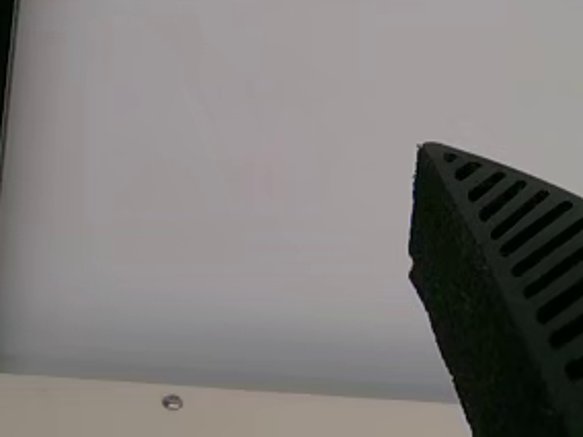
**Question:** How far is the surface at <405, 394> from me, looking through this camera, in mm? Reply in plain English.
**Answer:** The distance from the camera to the surface at <405, 394> is 665 mm.

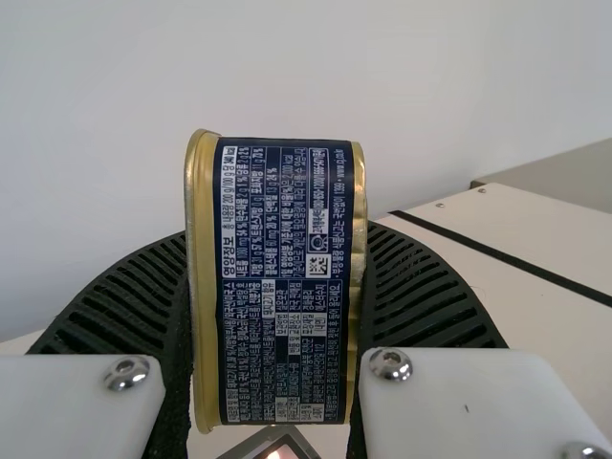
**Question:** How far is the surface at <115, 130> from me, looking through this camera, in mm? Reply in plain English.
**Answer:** The distance from the camera to the surface at <115, 130> is 372 mm.

